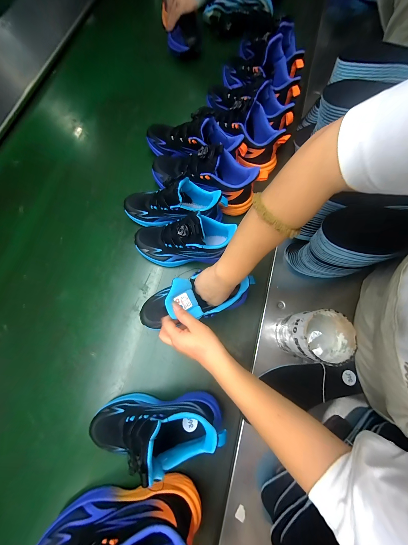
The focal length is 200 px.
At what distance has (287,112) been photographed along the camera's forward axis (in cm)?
46.8

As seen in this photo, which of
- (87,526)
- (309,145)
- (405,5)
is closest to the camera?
(309,145)

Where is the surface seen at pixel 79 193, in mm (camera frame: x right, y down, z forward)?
(-332, -210, 526)

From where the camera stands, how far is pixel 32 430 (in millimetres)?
382

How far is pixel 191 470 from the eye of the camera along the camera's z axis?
0.362 metres

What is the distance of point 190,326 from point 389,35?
1025mm

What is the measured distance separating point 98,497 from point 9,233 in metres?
0.604

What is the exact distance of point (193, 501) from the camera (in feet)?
1.059

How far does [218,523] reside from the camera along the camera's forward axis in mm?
335

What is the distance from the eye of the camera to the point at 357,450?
0.221 m

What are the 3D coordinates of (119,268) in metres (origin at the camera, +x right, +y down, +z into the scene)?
(-0.201, -0.008, 0.468)

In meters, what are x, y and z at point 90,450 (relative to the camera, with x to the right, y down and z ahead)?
(-0.218, 0.339, 0.379)

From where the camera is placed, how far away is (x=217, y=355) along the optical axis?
0.285 metres

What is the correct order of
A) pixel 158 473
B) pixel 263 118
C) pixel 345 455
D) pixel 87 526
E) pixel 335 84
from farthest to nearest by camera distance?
pixel 263 118 > pixel 335 84 > pixel 87 526 > pixel 158 473 > pixel 345 455

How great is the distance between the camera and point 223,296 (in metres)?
0.345

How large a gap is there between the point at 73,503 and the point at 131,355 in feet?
0.813

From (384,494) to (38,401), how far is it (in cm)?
54.1

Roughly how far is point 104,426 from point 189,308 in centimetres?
24.9

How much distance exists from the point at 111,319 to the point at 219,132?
19.56 inches

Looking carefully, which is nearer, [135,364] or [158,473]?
[158,473]

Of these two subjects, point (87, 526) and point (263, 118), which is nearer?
point (87, 526)

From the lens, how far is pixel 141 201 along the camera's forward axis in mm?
447

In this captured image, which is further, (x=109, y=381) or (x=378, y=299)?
(x=109, y=381)
